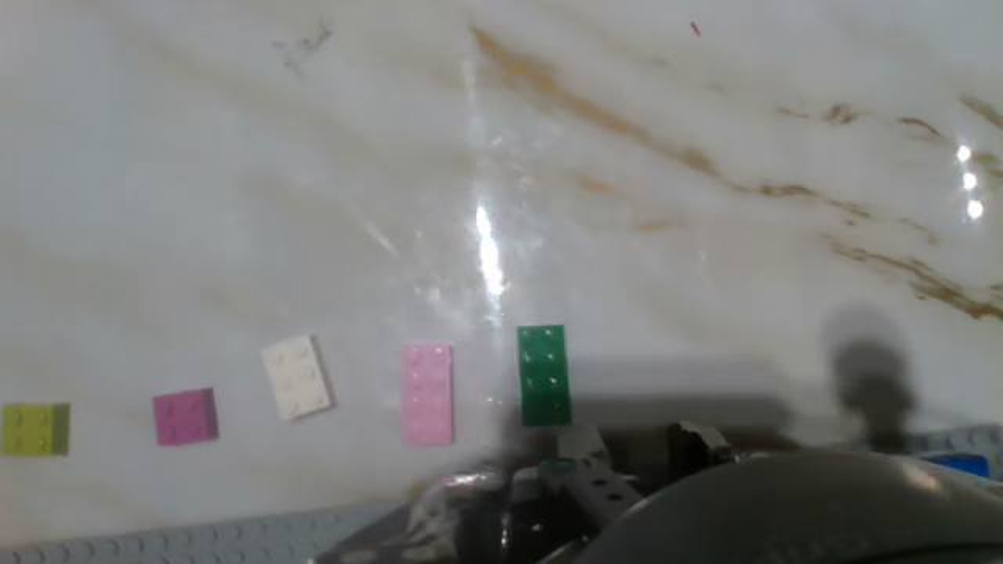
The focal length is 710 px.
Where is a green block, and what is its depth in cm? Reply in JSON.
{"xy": [546, 376], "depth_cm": 23.5}
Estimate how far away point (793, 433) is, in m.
0.240
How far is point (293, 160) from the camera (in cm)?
24.4
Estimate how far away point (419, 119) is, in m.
0.246
